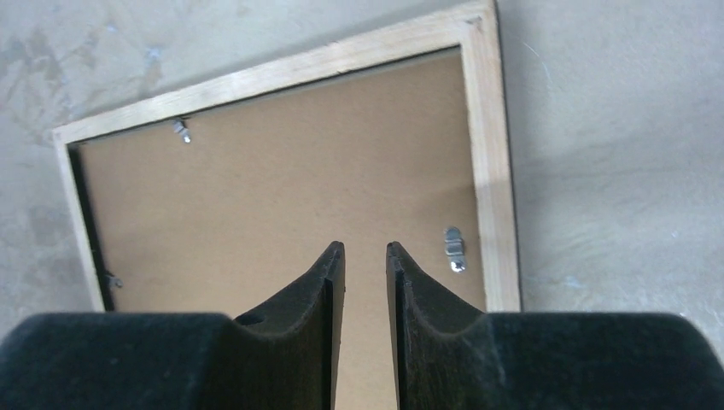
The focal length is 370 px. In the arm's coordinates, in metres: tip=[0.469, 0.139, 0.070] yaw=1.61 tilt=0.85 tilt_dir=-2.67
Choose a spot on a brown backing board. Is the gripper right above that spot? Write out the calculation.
Brown backing board: pixel (325, 162)
Where the gripper would land: (408, 227)
Offset right in the picture ≈ -0.048 m
Offset up in the picture ≈ 0.034 m
Picture right, in the arm's axes = (cos(yaw), sin(yaw)) = (cos(1.61), sin(1.61)) = (-0.039, 0.999)
Picture up, in the arm's axes = (-sin(yaw), cos(yaw)) = (-0.999, -0.039)
Move = offset right × picture right + offset up × picture up = -0.048 × (-0.039, 0.999) + 0.034 × (-0.999, -0.039) = (-0.032, -0.049) m
Target = tip + move = (0.469, 0.139) + (-0.032, -0.049) = (0.437, 0.090) m
Length of the move = √((-0.032)² + (-0.049)²) = 0.059 m
Lined up (within 0.02 m)? 0.059 ≥ 0.02, so no
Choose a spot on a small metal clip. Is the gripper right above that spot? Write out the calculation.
Small metal clip: pixel (453, 237)
Where the gripper would land: (408, 227)
Offset right in the picture ≈ 0.024 m
Offset up in the picture ≈ -0.003 m
Picture right, in the arm's axes = (cos(yaw), sin(yaw)) = (cos(1.61), sin(1.61)) = (-0.039, 0.999)
Picture up, in the arm's axes = (-sin(yaw), cos(yaw)) = (-0.999, -0.039)
Move = offset right × picture right + offset up × picture up = 0.024 × (-0.039, 0.999) + (-0.003) × (-0.999, -0.039) = (0.002, 0.024) m
Target = tip + move = (0.469, 0.139) + (0.002, 0.024) = (0.471, 0.163) m
Length of the move = √(0.002² + 0.024²) = 0.024 m
Lined up (within 0.02 m)? 0.024 ≥ 0.02, so no
